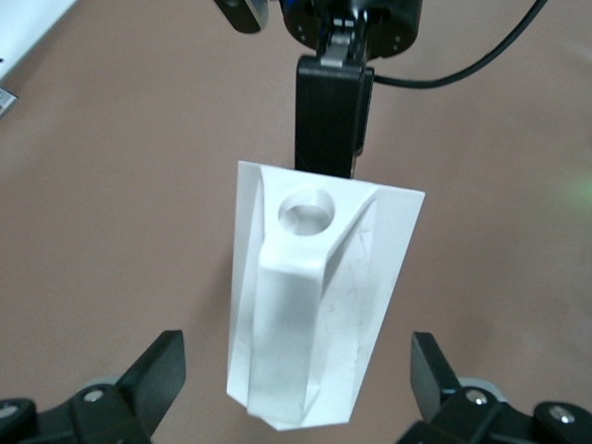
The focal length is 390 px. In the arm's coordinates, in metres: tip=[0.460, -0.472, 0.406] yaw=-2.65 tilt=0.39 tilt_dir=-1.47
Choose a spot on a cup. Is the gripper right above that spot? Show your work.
Cup: pixel (318, 305)
Going straight down, the gripper lands at: (294, 352)
Error right in the image ~ 0.010 m
Error up in the image ~ 0.021 m
Image right, in the arm's axes = (cos(yaw), sin(yaw)) = (cos(-2.65), sin(-2.65)) = (-0.882, -0.472)
Image up, in the arm's axes = (-sin(yaw), cos(yaw)) = (0.472, -0.882)
Move = error right * image right + error up * image up = 0.010 * (-0.882, -0.472) + 0.021 * (0.472, -0.882) = (0.001, -0.023) m
Goal = tip + move = (0.460, -0.472) + (0.001, -0.023) = (0.461, -0.495) m
Distance to move = sqrt(0.001**2 + (-0.023)**2) = 0.023 m
Lined up (within 0.02 m)? 0.023 >= 0.02, so no
